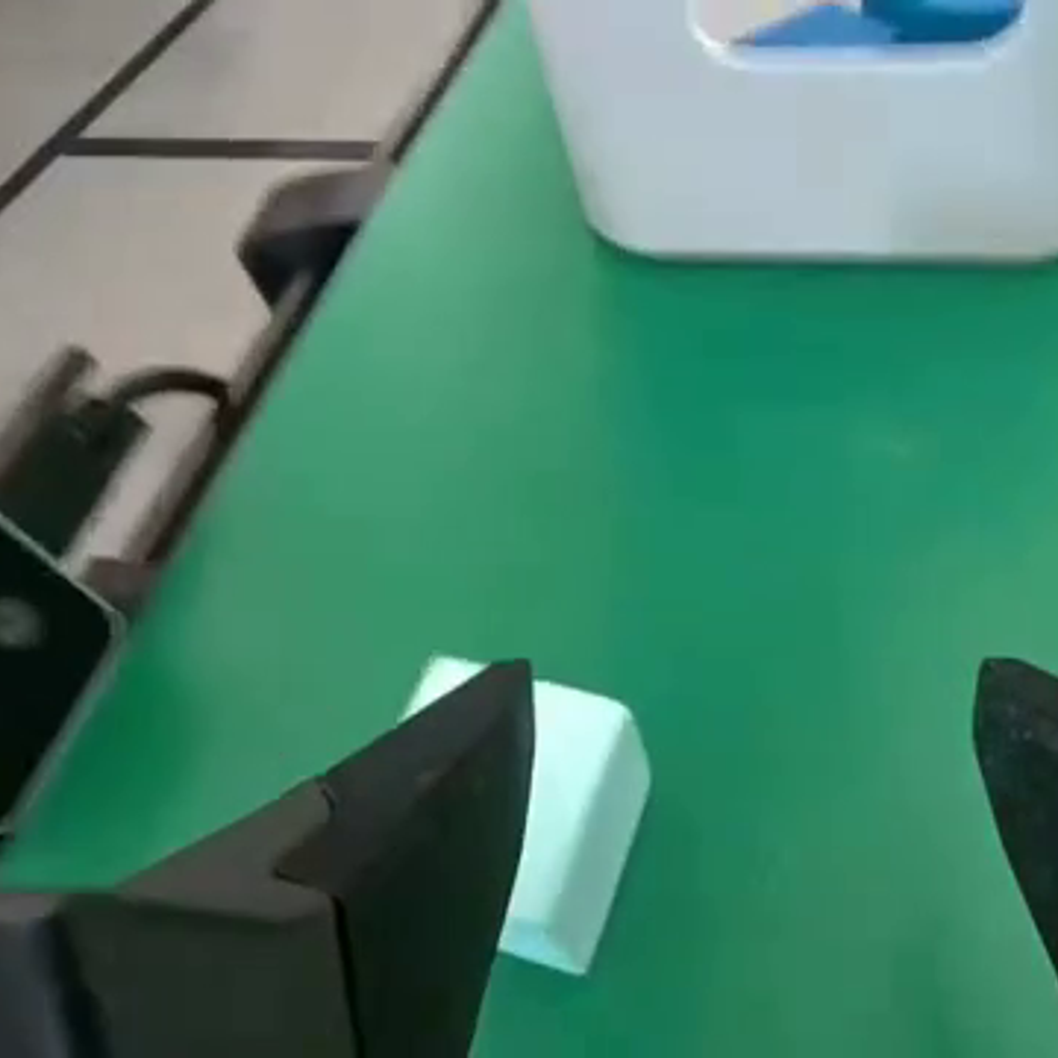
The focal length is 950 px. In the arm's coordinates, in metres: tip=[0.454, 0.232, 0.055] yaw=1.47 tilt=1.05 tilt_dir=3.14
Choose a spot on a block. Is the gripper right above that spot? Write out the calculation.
Block: at (571, 809)
Going straight down, the gripper lands at: (783, 852)
Gap right in the image ~ -0.027 m
Gap up in the image ~ -0.001 m
Image right, in the arm's axes = (cos(yaw), sin(yaw)) = (cos(1.47), sin(1.47)) = (0.101, 0.995)
Image up, in the arm's axes = (-sin(yaw), cos(yaw)) = (-0.995, 0.101)
Move = gap right * image right + gap up * image up = -0.027 * (0.101, 0.995) + (-0.001) * (-0.995, 0.101) = (-0.002, -0.027) m
Goal = tip + move = (0.454, 0.232) + (-0.002, -0.027) = (0.452, 0.205) m
Length of the move = sqrt((-0.002)**2 + (-0.027)**2) = 0.027 m
Lined up (within 0.02 m)? 0.027 >= 0.02, so no
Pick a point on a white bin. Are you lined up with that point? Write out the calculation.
White bin: at (833, 148)
Going straight down, the gripper lands at: (783, 852)
Gap right in the image ~ 0.023 m
Gap up in the image ~ 0.120 m
Image right, in the arm's axes = (cos(yaw), sin(yaw)) = (cos(1.47), sin(1.47)) = (0.101, 0.995)
Image up, in the arm's axes = (-sin(yaw), cos(yaw)) = (-0.995, 0.101)
Move = gap right * image right + gap up * image up = 0.023 * (0.101, 0.995) + 0.120 * (-0.995, 0.101) = (-0.117, 0.035) m
Goal = tip + move = (0.454, 0.232) + (-0.117, 0.035) = (0.337, 0.267) m
Length of the move = sqrt((-0.117)**2 + 0.035**2) = 0.122 m
Lined up (within 0.02 m)? 0.122 >= 0.02, so no
